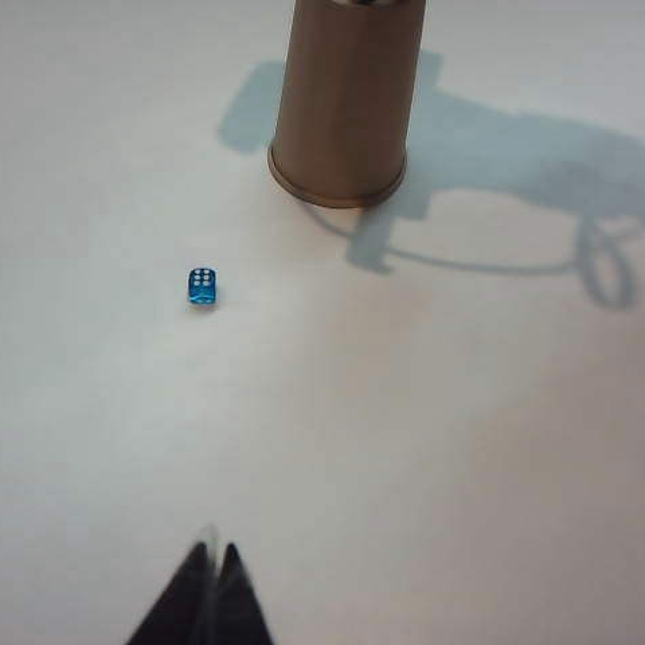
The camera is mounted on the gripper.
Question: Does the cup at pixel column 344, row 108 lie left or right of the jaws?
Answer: Right.

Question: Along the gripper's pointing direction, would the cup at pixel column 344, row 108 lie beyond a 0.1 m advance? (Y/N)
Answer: Y.

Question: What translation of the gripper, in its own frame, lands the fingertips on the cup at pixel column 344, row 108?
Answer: Right: 0.039 m / up: 0.033 m / forward: 0.212 m.

